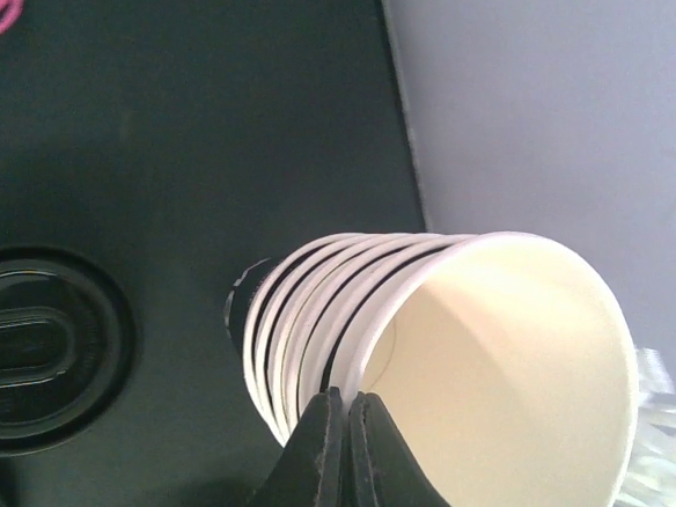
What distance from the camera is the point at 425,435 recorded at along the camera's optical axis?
0.562 ft

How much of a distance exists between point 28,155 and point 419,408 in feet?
0.794

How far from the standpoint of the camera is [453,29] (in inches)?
15.42

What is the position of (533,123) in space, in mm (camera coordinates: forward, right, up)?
(353, 151, 101)

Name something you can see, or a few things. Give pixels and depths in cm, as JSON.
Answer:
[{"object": "black lid", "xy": [36, 348], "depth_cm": 18.2}]

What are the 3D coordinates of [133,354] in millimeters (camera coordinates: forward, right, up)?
(204, -93, -46)

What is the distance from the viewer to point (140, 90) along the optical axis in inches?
10.95

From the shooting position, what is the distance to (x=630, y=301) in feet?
1.060

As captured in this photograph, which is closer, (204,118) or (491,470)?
(491,470)

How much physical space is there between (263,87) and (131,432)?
0.243 meters

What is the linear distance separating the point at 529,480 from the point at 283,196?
24.0 cm

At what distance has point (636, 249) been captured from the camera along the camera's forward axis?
0.312 m

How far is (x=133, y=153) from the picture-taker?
274mm

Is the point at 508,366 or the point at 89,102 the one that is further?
the point at 89,102

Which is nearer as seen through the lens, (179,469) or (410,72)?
(179,469)

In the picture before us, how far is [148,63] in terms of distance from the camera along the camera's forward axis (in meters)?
0.282

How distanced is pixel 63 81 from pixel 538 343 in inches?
10.97

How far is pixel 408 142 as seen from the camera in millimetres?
403
